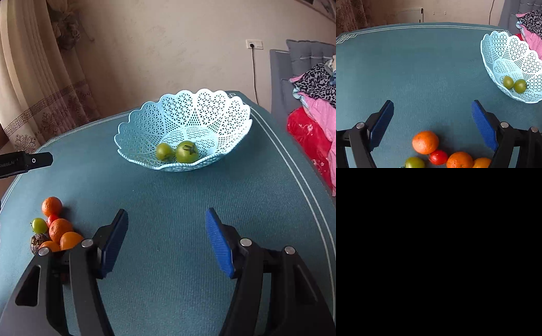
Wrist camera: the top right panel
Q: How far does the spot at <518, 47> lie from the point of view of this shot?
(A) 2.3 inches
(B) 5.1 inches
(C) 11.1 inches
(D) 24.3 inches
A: C
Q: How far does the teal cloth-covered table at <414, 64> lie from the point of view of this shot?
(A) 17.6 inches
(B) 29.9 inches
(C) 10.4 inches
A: C
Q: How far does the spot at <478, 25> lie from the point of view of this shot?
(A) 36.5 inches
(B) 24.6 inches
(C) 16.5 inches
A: C
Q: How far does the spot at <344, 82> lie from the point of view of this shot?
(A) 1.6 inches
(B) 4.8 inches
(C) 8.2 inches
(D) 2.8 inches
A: C
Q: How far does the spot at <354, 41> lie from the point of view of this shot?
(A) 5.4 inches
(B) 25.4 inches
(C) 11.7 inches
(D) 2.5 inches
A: C
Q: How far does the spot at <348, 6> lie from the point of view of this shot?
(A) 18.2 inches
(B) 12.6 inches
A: A
